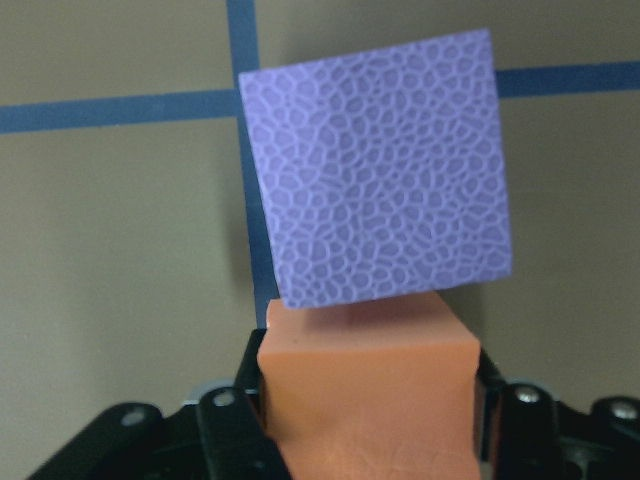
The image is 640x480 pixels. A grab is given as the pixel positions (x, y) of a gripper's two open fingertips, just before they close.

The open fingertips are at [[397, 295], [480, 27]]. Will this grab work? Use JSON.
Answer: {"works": true}

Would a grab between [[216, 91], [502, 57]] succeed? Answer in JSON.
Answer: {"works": true}

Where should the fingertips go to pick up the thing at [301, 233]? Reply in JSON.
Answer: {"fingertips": [[239, 194], [507, 148]]}

